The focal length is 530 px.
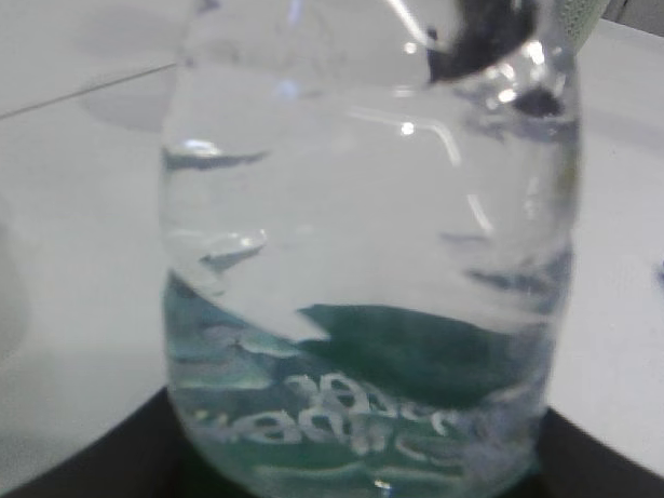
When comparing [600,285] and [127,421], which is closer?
[127,421]

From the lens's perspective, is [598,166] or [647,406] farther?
[598,166]

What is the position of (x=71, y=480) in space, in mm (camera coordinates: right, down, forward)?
(-32, 28, 67)

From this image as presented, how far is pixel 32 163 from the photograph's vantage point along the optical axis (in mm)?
234

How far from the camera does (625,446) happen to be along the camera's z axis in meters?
0.171

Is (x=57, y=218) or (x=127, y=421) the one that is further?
(x=57, y=218)

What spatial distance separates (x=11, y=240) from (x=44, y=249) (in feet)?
0.043

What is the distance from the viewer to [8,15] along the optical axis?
349mm

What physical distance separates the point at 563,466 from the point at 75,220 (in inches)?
7.71

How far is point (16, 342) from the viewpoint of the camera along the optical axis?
0.165 metres

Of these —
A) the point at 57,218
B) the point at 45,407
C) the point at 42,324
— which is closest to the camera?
the point at 45,407

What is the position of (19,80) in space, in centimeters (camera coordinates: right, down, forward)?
(-16.9, -9.1, 28.7)

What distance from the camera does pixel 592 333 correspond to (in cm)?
20.8

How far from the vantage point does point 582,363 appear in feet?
0.640

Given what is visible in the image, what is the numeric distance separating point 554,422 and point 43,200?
0.207 metres

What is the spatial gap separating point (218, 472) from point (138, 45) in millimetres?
319

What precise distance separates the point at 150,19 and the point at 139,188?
0.209 metres

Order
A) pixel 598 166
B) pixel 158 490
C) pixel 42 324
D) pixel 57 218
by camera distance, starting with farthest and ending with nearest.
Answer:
pixel 598 166 > pixel 57 218 > pixel 42 324 > pixel 158 490

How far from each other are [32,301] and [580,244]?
0.755 ft

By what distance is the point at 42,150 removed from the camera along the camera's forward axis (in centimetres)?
24.2

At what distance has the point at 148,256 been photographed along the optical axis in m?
0.203

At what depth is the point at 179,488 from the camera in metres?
0.075

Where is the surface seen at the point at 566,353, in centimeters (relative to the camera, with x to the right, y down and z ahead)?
(8.6, 3.8, 19.8)
